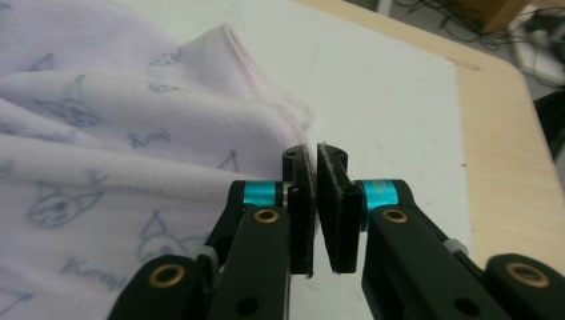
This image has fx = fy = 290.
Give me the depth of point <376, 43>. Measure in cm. roughly 26.1 centimetres
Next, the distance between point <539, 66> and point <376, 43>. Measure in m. roughly 1.900 metres
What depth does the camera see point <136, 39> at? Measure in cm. roughly 18.8 centimetres
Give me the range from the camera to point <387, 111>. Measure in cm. roughly 21.4 centimetres
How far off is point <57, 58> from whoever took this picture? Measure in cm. roughly 17.4 centimetres
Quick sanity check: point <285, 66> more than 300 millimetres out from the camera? no
